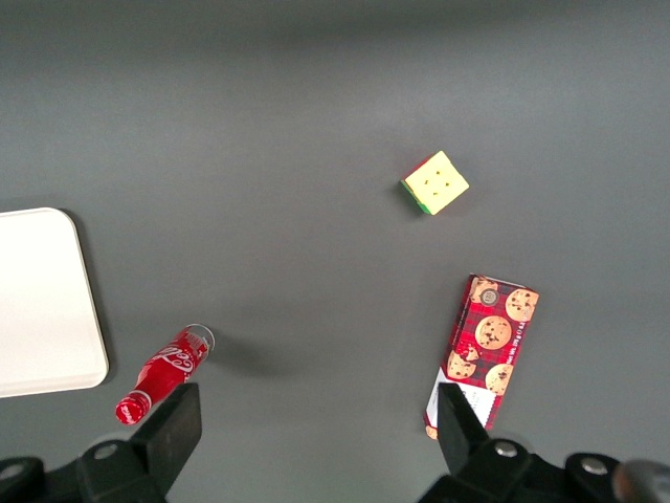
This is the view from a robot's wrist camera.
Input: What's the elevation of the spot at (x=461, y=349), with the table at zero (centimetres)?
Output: 3.9 cm.
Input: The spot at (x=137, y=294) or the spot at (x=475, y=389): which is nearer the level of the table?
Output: The spot at (x=137, y=294).
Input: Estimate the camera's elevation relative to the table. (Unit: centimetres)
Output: 55.5 cm.
